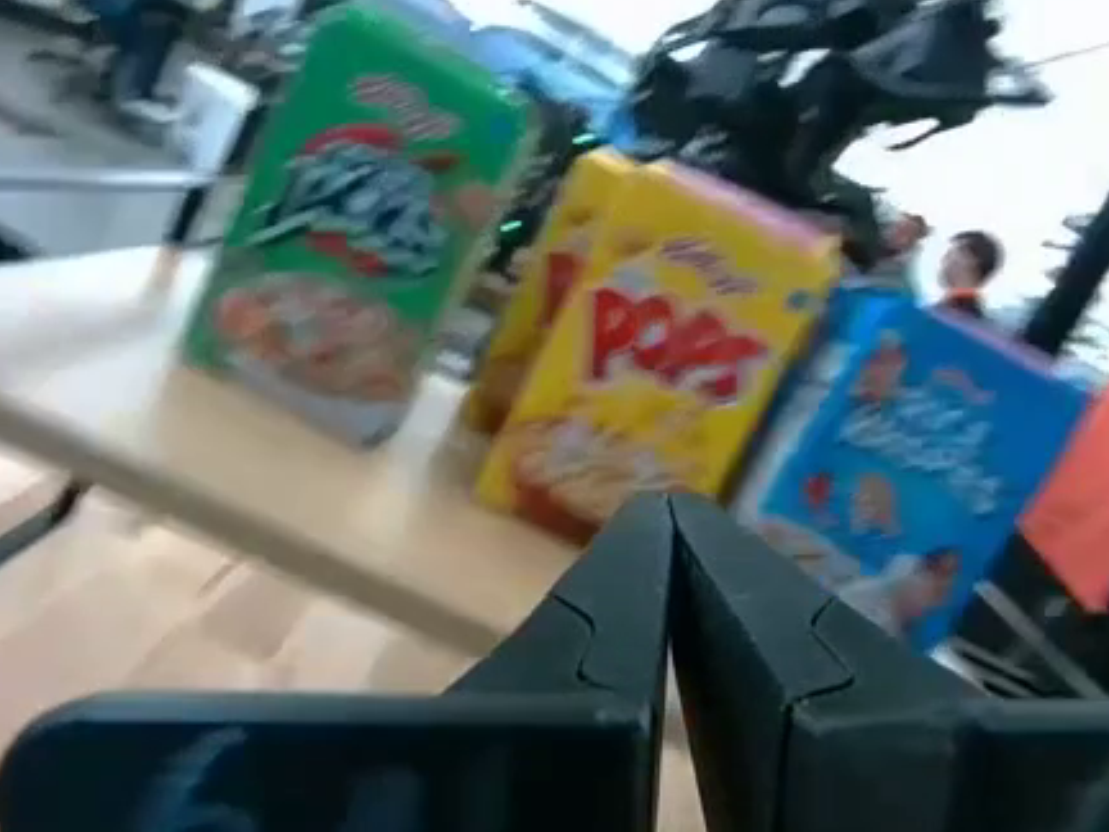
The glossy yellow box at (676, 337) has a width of 7.4 cm.
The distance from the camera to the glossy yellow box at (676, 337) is 27.2 cm.
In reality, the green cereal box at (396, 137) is 7.7 cm wide.
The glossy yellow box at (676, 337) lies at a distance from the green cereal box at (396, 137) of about 10.9 cm.
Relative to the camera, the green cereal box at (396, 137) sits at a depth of 26.1 cm.
